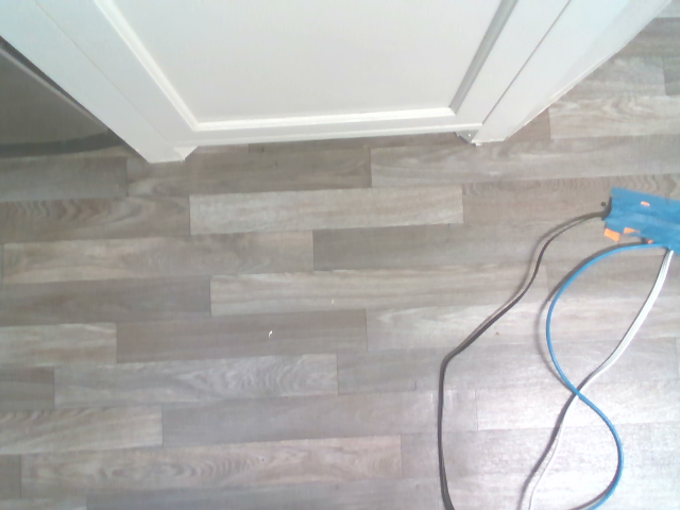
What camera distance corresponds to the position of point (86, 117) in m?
0.908

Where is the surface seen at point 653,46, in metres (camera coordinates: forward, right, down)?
(1.122, 0.540, -0.351)

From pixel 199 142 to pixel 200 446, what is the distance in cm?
48.0

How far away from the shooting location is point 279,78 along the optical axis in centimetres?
79.8

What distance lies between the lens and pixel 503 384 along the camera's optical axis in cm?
105.8

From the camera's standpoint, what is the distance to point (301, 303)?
1.069m

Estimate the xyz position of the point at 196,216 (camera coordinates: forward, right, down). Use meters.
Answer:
(1.080, -0.243, -0.055)

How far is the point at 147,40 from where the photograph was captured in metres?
0.675

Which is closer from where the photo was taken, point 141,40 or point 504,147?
point 141,40

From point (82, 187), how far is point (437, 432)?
0.709 metres

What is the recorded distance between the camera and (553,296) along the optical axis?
3.531ft

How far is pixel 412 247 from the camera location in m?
1.082

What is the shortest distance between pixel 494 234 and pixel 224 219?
0.454 m

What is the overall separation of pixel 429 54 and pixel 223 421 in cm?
64.6

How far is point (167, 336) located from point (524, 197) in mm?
639

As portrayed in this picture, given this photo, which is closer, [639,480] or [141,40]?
[141,40]

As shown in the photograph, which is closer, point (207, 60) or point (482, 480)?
point (207, 60)

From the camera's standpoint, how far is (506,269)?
1.081 metres

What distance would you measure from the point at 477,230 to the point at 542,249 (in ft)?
0.369

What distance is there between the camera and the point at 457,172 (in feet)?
3.593

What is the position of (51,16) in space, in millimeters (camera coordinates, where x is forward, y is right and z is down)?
(599, -267, -215)
